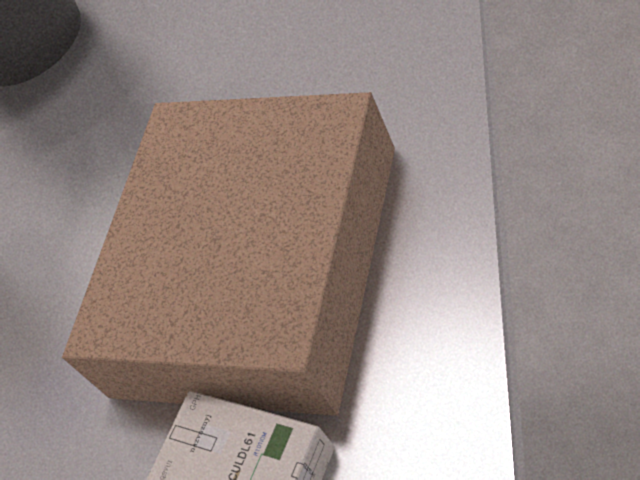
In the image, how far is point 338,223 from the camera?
0.518 meters

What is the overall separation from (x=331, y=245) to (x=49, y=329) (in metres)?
0.202

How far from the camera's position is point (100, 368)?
0.531 meters

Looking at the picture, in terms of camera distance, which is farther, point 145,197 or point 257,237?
point 145,197

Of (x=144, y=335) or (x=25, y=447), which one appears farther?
(x=25, y=447)

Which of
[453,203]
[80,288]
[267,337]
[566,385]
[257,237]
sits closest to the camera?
[267,337]

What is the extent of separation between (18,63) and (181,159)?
22.1 cm

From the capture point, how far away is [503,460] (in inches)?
18.82

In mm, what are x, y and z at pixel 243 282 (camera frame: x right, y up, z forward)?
(-39, -22, 517)

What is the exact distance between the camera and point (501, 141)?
1660 millimetres

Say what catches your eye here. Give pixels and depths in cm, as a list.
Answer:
- box (239,254): 52.8 cm

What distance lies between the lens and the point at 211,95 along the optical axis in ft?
2.223

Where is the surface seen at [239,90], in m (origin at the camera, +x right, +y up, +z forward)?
(-0.053, 0.099, 0.671)

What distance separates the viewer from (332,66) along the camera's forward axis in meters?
0.656

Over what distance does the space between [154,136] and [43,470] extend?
7.81 inches

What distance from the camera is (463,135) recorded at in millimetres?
591

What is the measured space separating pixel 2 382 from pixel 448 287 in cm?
26.9

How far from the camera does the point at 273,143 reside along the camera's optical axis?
563 millimetres
